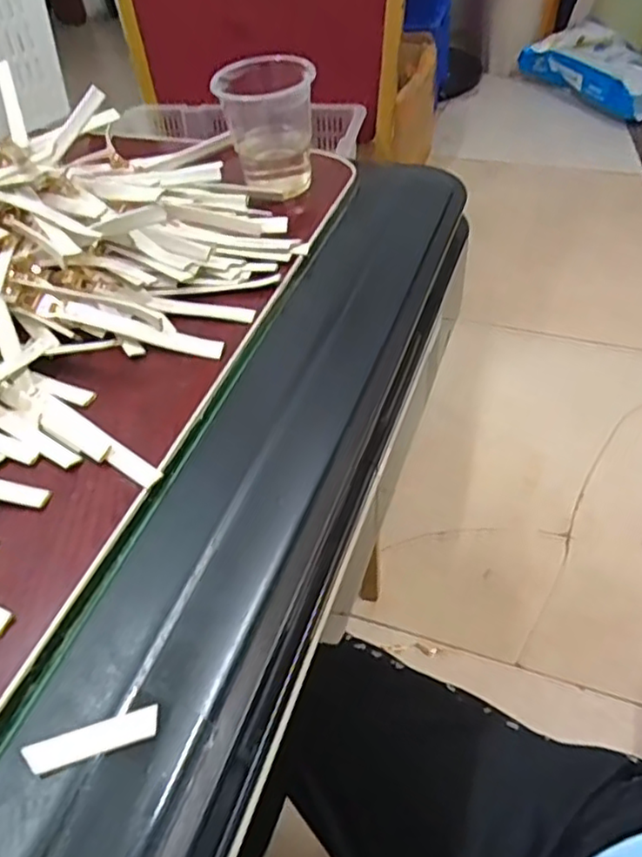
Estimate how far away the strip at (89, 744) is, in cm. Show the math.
Edge pixels: (25, 763), (158, 718)
Actual size: about 5.0 cm
Apparent size = sqrt((158 - 25)^2 + (763 - 718)^2) = 140 px
Focal length: about 660 px
Distance from the camera = focal length * actual size / apparent size = 660 * 5.0 / 140 = 23.6 cm
